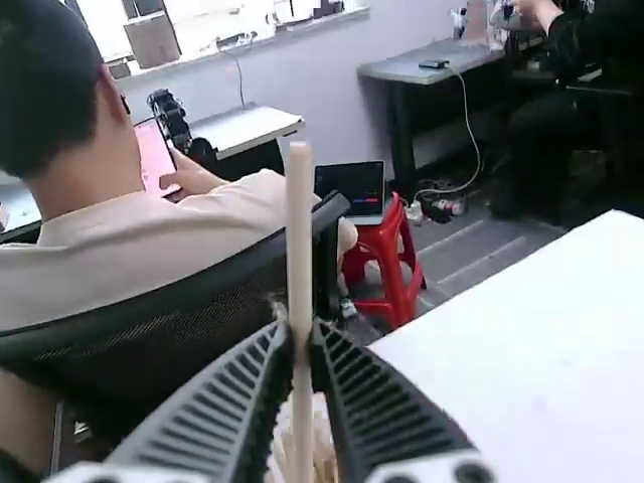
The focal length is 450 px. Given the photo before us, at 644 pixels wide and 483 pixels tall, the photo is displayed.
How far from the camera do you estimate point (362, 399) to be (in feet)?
0.314

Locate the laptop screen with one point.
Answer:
[354, 187]

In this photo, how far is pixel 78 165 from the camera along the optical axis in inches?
19.13

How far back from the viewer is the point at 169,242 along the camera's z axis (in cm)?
48.7

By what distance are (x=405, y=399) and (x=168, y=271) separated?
429 millimetres

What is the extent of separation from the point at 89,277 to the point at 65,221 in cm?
6.4

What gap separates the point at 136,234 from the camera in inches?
18.86

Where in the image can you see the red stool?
(384, 255)

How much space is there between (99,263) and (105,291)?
30 millimetres

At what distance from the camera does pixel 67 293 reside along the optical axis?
470mm

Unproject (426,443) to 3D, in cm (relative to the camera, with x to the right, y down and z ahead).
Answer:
(1.9, 3.7, 8.5)

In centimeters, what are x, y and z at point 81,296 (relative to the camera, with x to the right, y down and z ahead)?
(-24.9, 5.7, 47.1)

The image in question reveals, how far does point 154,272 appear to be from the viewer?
48.1 cm

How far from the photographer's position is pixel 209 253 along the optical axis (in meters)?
0.496

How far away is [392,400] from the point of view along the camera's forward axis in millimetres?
95
